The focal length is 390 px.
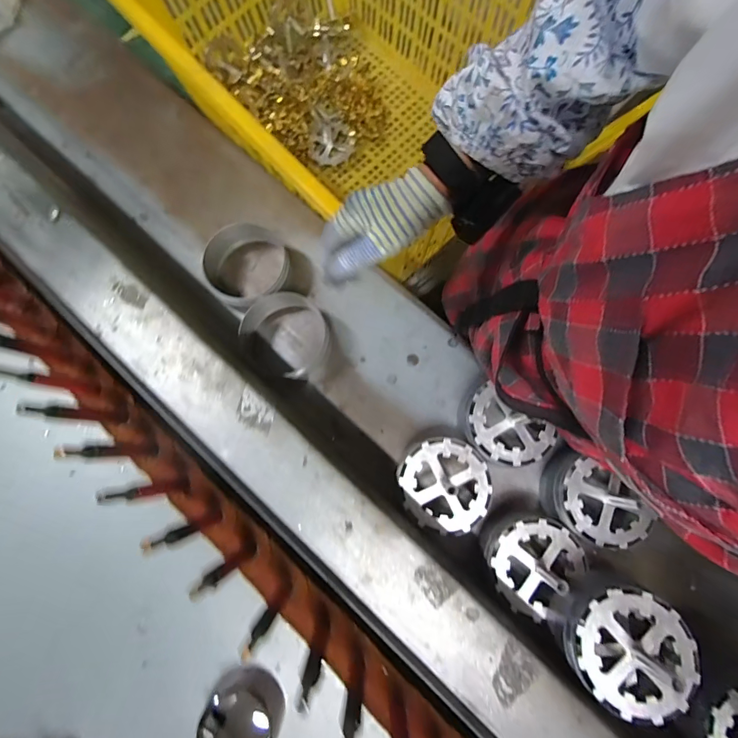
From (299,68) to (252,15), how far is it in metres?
0.14

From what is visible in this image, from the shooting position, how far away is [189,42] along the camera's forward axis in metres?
0.90

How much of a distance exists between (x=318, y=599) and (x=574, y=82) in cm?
50.0

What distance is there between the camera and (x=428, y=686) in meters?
0.40

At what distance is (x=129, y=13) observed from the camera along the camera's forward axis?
2.141ft

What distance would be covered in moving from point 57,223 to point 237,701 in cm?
61.0

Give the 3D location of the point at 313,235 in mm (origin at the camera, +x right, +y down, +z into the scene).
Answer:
(-100, -241, 705)

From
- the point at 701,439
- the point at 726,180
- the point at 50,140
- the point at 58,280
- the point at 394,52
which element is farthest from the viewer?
the point at 394,52

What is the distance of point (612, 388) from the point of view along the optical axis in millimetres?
216

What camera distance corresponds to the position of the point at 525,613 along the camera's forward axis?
0.52 m

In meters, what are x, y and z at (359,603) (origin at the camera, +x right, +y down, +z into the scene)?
(-0.010, 0.254, 0.421)

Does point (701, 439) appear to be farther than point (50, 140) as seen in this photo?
No

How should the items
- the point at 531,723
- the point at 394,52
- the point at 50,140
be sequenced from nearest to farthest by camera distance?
the point at 531,723
the point at 50,140
the point at 394,52

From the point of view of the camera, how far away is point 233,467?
45.0 centimetres

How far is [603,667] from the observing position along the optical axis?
43.2 cm

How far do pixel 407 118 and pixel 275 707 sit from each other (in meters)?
1.20

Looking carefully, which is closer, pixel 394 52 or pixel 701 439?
pixel 701 439

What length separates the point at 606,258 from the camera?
0.21 metres

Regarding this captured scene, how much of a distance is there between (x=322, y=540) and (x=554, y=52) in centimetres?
48.0

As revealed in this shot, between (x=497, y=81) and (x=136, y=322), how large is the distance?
1.510 feet

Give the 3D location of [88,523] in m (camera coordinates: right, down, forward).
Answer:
(-0.353, 0.194, 0.490)

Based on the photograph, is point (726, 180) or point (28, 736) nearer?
point (726, 180)

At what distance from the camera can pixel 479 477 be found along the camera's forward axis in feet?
1.79
